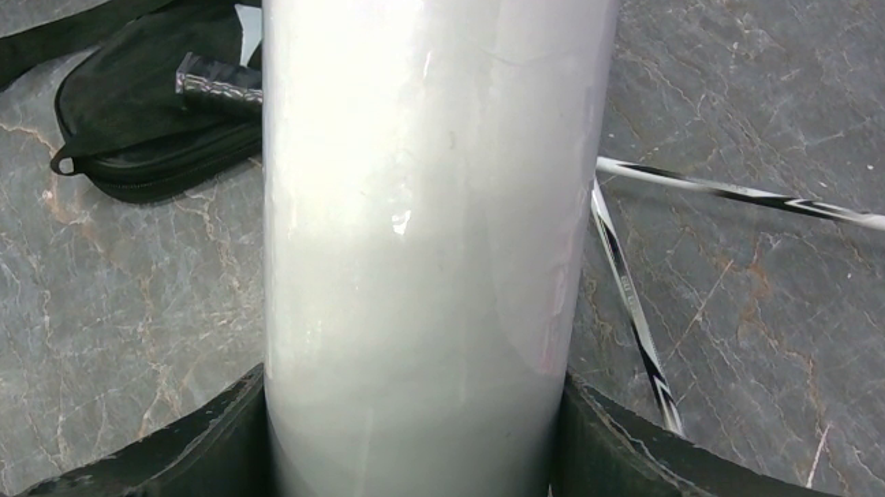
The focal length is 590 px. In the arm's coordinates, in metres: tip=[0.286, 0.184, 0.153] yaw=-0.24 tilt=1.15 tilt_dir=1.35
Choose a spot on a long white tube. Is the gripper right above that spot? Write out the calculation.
Long white tube: at (432, 182)
Going straight down, the gripper lands at: (414, 372)
Offset right in the picture ≈ 0.005 m
Offset up in the picture ≈ 0.018 m
Picture right, in the arm's axes = (cos(yaw), sin(yaw)) = (cos(-0.24), sin(-0.24)) = (0.971, -0.238)
Picture up, in the arm's axes = (-sin(yaw), cos(yaw)) = (0.238, 0.971)
Move = offset right × picture right + offset up × picture up = 0.005 × (0.971, -0.238) + 0.018 × (0.238, 0.971) = (0.009, 0.016) m
New position = tip + move = (0.286, 0.184) + (0.009, 0.016) = (0.295, 0.200) m
Length of the move = √(0.009² + 0.016²) = 0.018 m
Lined up (within 0.02 m)? 0.018 < 0.02, so yes
